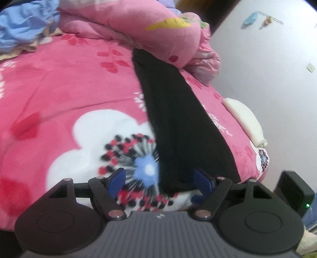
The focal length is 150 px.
### Verify: the plain black long garment at pixel (178, 119) has smaller depth from the camera than the surface at (128, 38). Reply YES or NO.
YES.

### For the log: distance between the cream folded cloth at pixel (245, 119) and the bright pink fleece blanket at pixel (59, 83)? Tell me briefly.
roughly 72.0 cm

### So how far away from us is the bright pink fleece blanket at pixel (59, 83) in this picture? Tell me briefly.
About 21.2 cm from the camera.

### What's the distance between the plain black long garment at pixel (178, 119) and the paler pink rolled quilt at pixel (150, 21)? Tell me briefly.
Looks like 44.1 cm.

### Looking at this photo, what's the depth of the paler pink rolled quilt at pixel (150, 21)? Answer in a sentence.
That's 45.1 cm.

### Looking at this photo, is the surface at (169, 209) farther from the camera than the cream folded cloth at pixel (245, 119)? Reply YES or NO.
NO.

